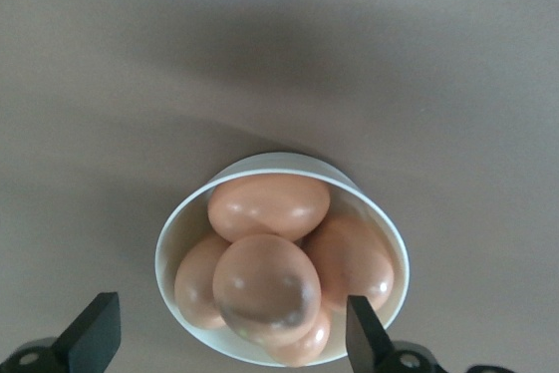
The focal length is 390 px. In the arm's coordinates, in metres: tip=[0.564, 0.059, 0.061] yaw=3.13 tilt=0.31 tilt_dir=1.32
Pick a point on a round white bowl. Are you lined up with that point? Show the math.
Round white bowl: at (185, 226)
Going straight down, the gripper lands at: (237, 304)
Error right in the image ≈ -0.028 m
Error up in the image ≈ 0.018 m
Image right, in the arm's axes = (cos(yaw), sin(yaw)) = (cos(3.13), sin(3.13)) = (-1.000, 0.012)
Image up, in the arm's axes = (-sin(yaw), cos(yaw)) = (-0.012, -1.000)
Move = error right × image right + error up × image up = -0.028 × (-1.000, 0.012) + 0.018 × (-0.012, -1.000) = (0.028, -0.018) m
Target = tip + move = (0.564, 0.059) + (0.028, -0.018) = (0.592, 0.041) m
Distance to move = √(0.028² + (-0.018)²) = 0.033 m
Lined up (within 0.02 m)? 0.033 ≥ 0.02, so no
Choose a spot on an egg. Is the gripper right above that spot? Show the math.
Egg: at (285, 206)
Going straight down, the gripper lands at: (237, 304)
Error right in the image ≈ 0.020 m
Error up in the image ≈ 0.035 m
Image right, in the arm's axes = (cos(yaw), sin(yaw)) = (cos(3.13), sin(3.13)) = (-1.000, 0.012)
Image up, in the arm's axes = (-sin(yaw), cos(yaw)) = (-0.012, -1.000)
Move = error right × image right + error up × image up = 0.020 × (-1.000, 0.012) + 0.035 × (-0.012, -1.000) = (-0.020, -0.035) m
Target = tip + move = (0.564, 0.059) + (-0.020, -0.035) = (0.544, 0.024) m
Distance to move = √((-0.020)² + (-0.035)²) = 0.040 m
Lined up (within 0.02 m)? 0.040 ≥ 0.02, so no
